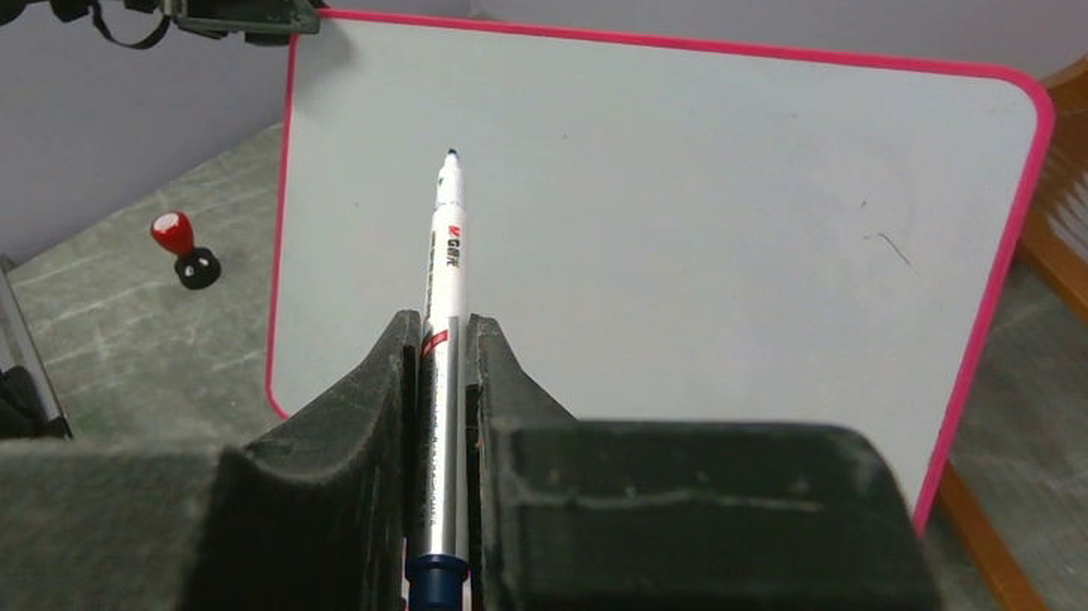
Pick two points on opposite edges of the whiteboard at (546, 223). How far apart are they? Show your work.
True span ≈ 39.1 cm
Opposite edges: (283, 177), (994, 303)
Span in pixels = √((994 − 283)² + (303 − 177)²) = 722 px
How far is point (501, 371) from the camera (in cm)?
10.6
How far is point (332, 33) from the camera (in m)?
0.41
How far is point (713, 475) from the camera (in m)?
0.04
